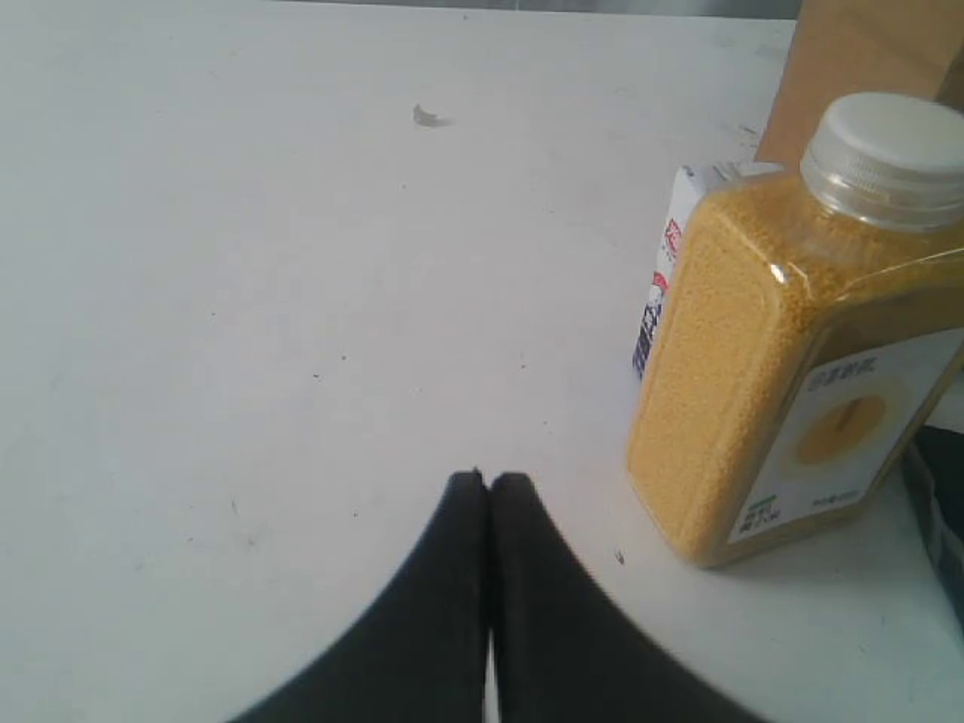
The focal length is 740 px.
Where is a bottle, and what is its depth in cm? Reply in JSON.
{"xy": [811, 338], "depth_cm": 18.7}
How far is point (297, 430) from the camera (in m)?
0.301
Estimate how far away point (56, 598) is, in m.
0.241
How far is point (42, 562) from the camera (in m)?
0.251
